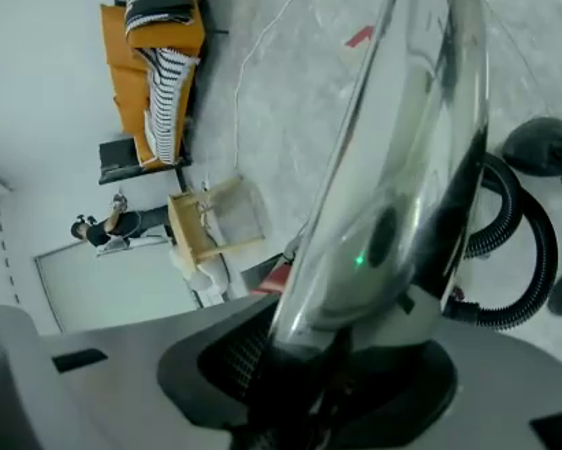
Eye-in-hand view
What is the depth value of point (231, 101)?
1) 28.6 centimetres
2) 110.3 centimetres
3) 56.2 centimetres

2

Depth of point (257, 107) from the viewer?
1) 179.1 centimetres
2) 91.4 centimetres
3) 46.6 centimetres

2

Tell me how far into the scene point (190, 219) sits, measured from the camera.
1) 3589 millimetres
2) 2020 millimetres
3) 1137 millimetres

3

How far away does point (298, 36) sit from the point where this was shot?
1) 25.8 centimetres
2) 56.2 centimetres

2

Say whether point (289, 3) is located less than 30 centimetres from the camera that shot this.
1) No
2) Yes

1

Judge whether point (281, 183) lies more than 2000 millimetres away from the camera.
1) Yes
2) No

2

